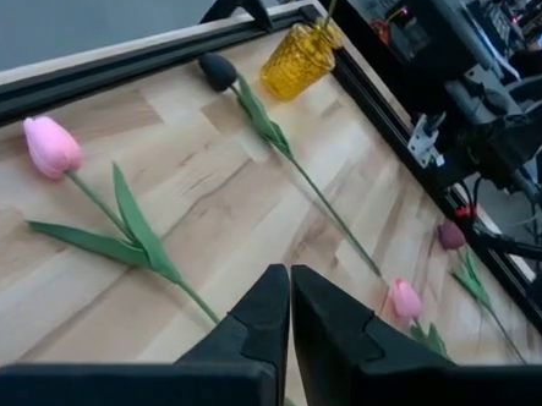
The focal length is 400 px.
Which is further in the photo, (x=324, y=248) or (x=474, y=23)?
(x=474, y=23)

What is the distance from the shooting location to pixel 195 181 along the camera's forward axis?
369mm

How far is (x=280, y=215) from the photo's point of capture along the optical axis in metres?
0.43

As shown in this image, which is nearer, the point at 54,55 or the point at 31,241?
the point at 31,241

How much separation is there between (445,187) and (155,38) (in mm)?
536

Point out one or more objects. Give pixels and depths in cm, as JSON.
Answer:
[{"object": "pink tulip", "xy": [50, 147], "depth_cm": 26.1}]

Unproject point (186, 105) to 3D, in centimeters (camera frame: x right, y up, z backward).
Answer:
(-8.8, 10.1, -41.0)

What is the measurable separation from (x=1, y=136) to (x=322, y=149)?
0.38 meters

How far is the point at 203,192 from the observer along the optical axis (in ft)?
1.21

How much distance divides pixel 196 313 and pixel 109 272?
0.243 ft

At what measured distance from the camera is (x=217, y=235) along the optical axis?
0.35m

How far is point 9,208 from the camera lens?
25.0cm

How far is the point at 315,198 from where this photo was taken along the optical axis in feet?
1.58

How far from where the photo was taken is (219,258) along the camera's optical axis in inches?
13.57

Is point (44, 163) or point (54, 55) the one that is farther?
point (54, 55)

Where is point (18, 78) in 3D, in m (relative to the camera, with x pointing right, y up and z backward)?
(-0.184, 0.091, -0.281)

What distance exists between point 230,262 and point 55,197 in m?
0.15

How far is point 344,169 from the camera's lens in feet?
1.84
